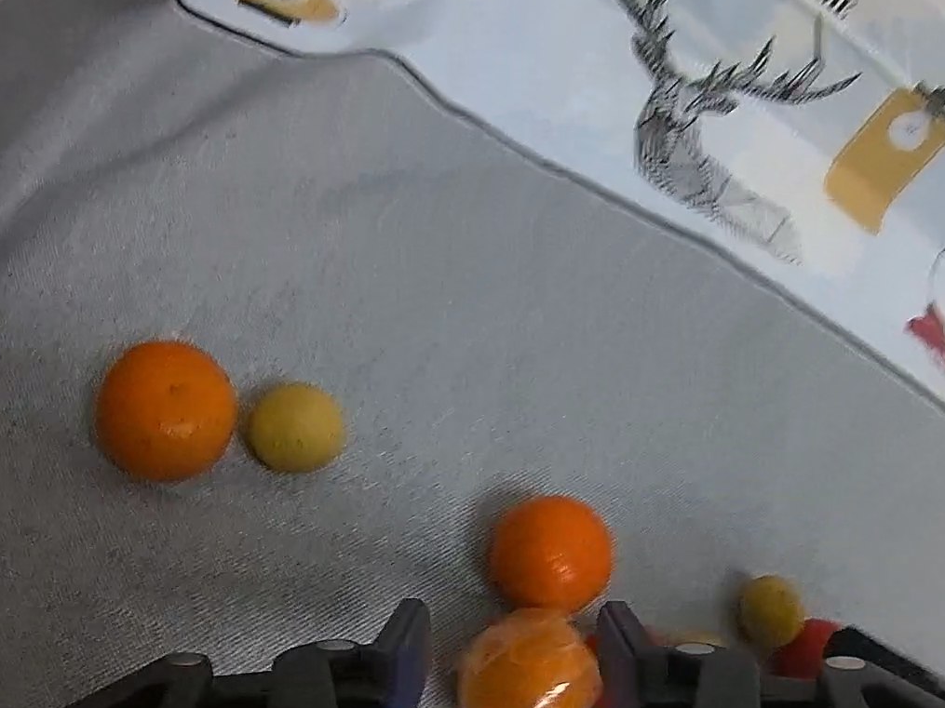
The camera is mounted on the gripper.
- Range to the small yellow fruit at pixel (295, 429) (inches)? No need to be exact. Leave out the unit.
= 7
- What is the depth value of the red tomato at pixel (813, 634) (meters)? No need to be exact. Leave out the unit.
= 0.27
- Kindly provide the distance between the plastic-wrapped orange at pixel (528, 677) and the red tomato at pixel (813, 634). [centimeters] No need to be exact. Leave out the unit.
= 15
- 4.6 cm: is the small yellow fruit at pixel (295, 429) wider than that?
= No.
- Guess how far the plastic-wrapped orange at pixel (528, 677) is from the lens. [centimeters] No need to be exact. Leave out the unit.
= 18
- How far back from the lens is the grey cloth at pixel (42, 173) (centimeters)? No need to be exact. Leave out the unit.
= 19
